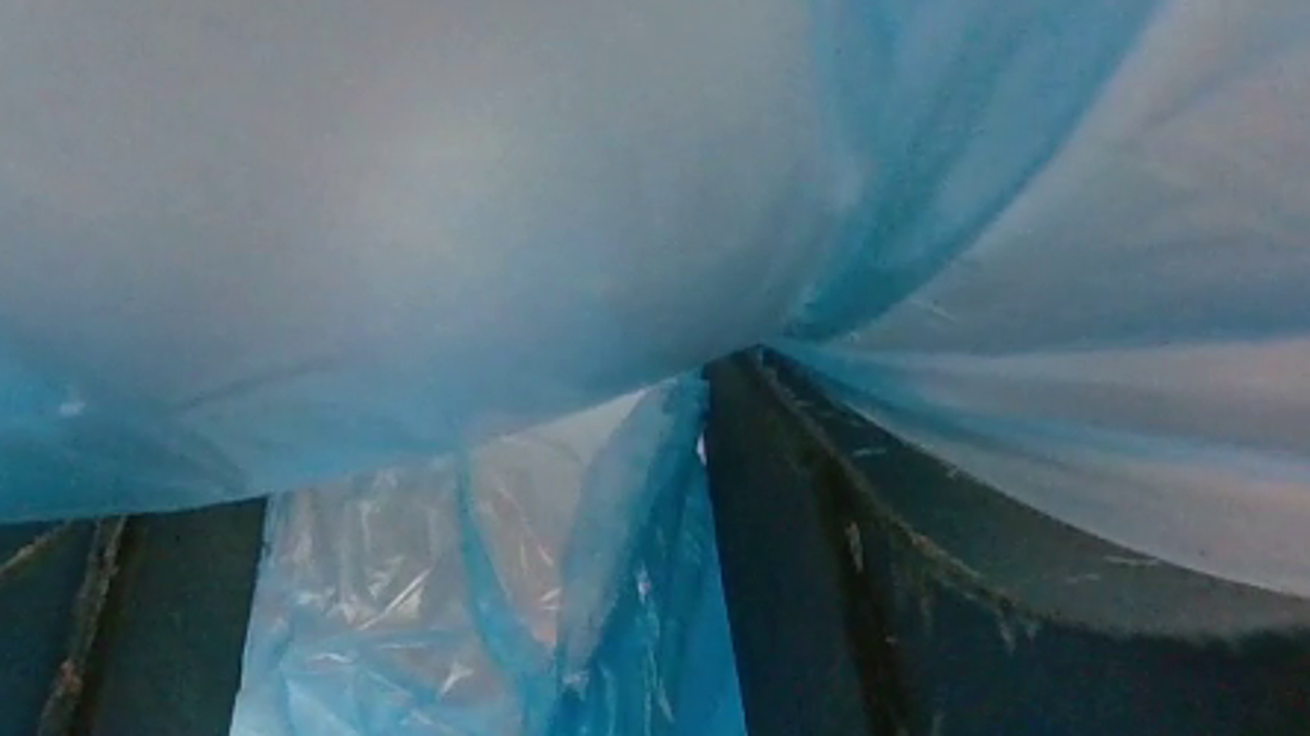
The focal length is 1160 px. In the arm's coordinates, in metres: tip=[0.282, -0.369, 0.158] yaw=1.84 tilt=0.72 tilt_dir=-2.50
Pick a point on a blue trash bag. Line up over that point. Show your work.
Blue trash bag: pixel (490, 722)
Going straight down, the gripper lands at: (487, 361)
Error right in the image ≈ 0.005 m
Error up in the image ≈ -0.041 m
Image right, in the arm's axes = (cos(yaw), sin(yaw)) = (cos(1.84), sin(1.84)) = (-0.266, 0.964)
Image up, in the arm's axes = (-sin(yaw), cos(yaw)) = (-0.964, -0.266)
Move = error right * image right + error up * image up = 0.005 * (-0.266, 0.964) + (-0.041) * (-0.964, -0.266) = (0.038, 0.016) m
New position = tip + move = (0.282, -0.369) + (0.038, 0.016) = (0.320, -0.353) m
Length of the move = sqrt(0.038^2 + 0.016^2) = 0.041 m
Already lined up (within 0.02 m)? 0.041 >= 0.02, so no
